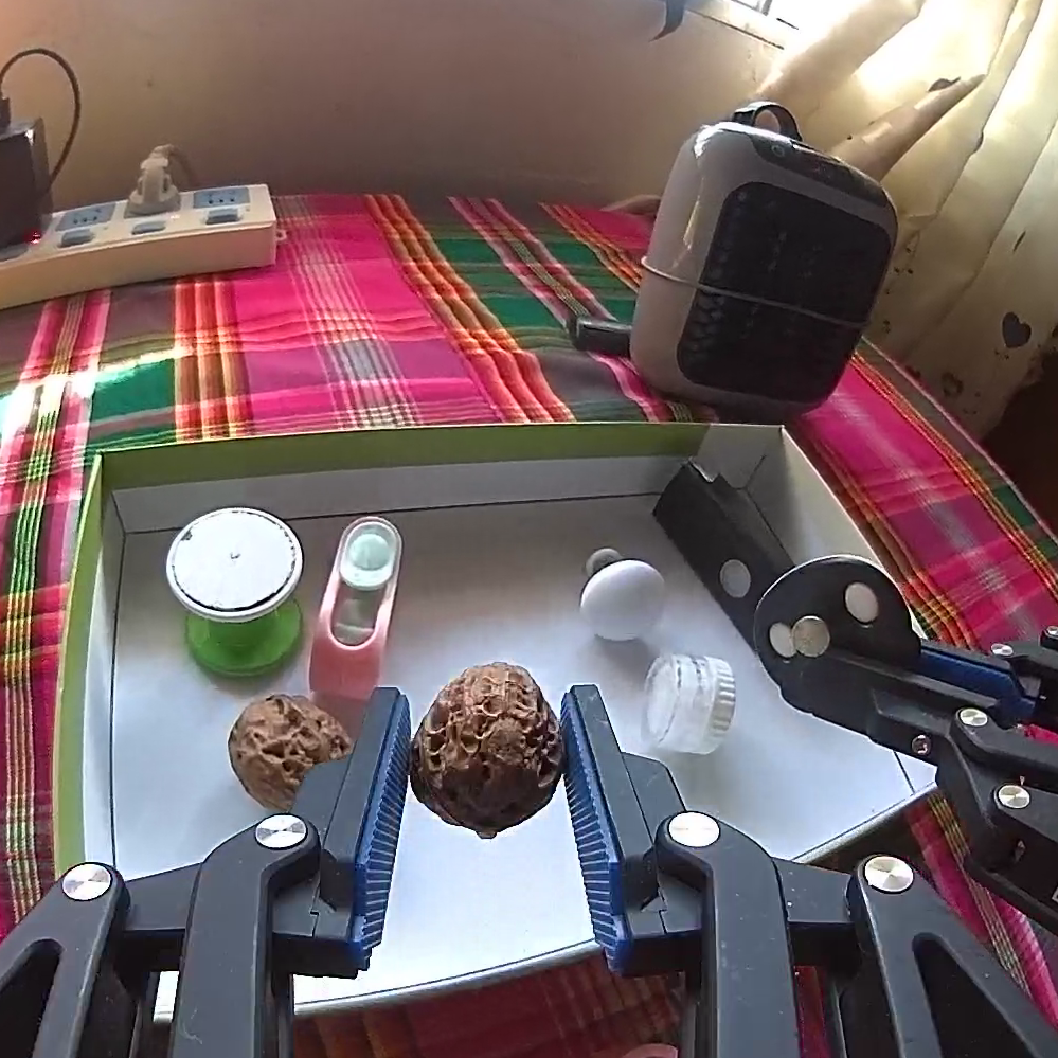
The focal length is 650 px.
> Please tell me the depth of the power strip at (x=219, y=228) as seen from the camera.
It's roughly 294 mm from the lens.
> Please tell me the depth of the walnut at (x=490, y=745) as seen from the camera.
It's roughly 104 mm from the lens.
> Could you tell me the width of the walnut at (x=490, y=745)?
It's about 26 mm across.
